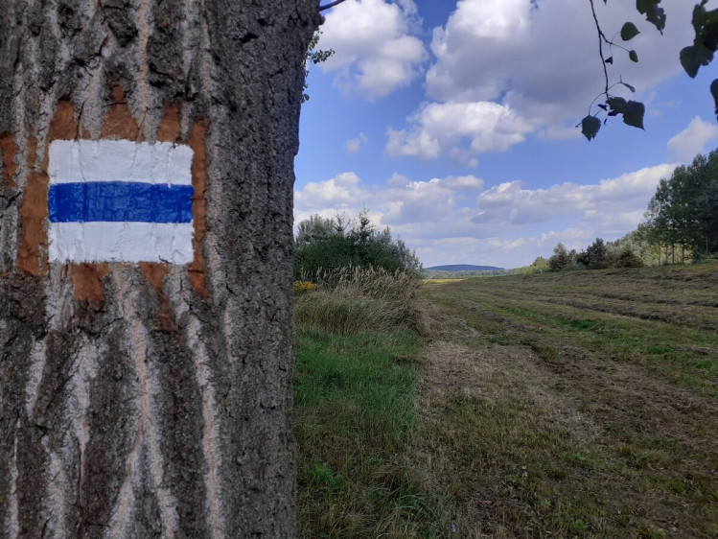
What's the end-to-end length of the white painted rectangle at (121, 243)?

It measures roughly 12.6cm.

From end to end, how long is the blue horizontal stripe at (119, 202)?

Estimated 12.9cm.

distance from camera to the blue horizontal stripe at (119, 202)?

Roughly 55.5cm from the viewpoint.

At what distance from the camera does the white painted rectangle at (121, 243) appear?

I'd say 55.1cm.

